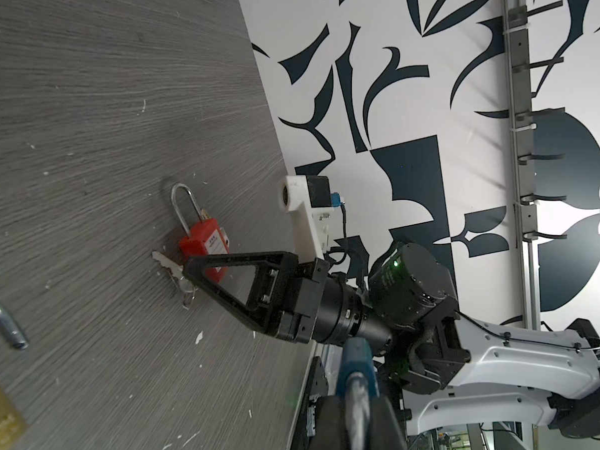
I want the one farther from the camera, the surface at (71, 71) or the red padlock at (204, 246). the red padlock at (204, 246)
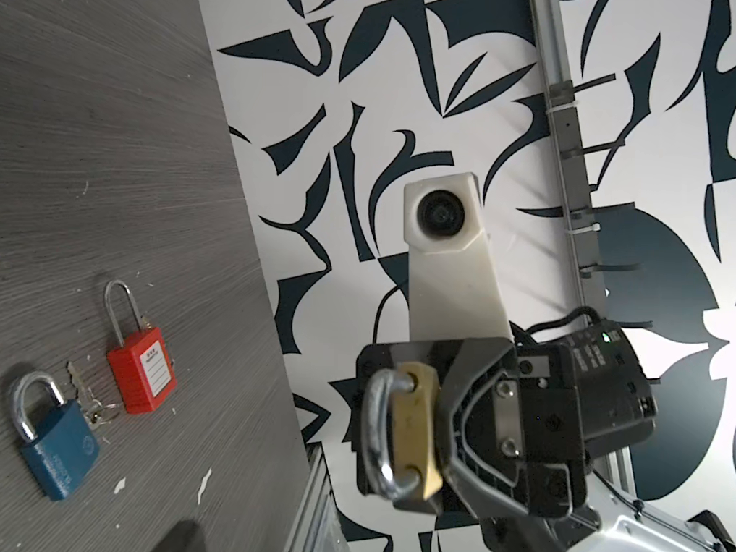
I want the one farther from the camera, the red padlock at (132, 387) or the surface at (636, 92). the surface at (636, 92)
